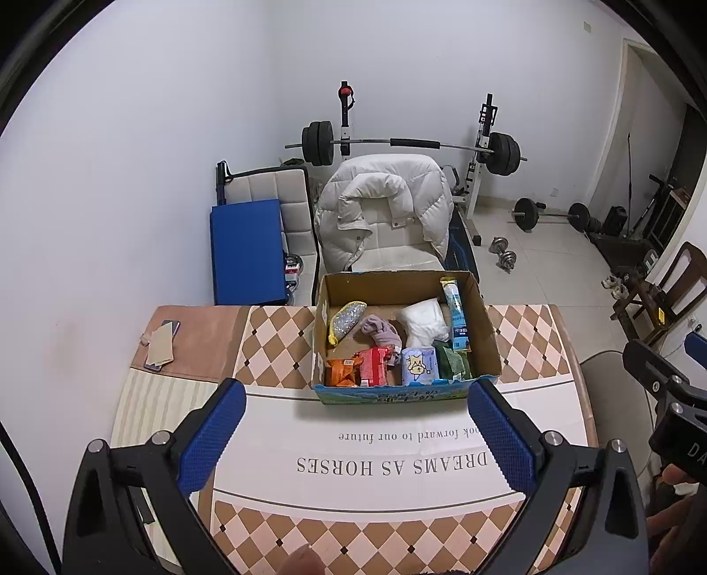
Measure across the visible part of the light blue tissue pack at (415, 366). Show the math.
Physical size ≈ 7.0 cm
Endpoints: (401, 367), (437, 366)
Size in the image = sqrt((437 - 401)^2 + (367 - 366)^2) = 36 px
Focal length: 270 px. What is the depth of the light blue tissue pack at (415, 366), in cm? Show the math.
Distance from the camera = focal length * physical size / size in the image = 270 * 7.0 / 36 = 52.5 cm
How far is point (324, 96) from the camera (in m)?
1.528
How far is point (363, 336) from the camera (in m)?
0.596
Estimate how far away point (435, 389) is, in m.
0.443
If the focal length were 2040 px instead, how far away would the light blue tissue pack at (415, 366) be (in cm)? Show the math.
Distance from the camera = focal length * physical size / size in the image = 2040 * 7.0 / 36 = 396.7 cm
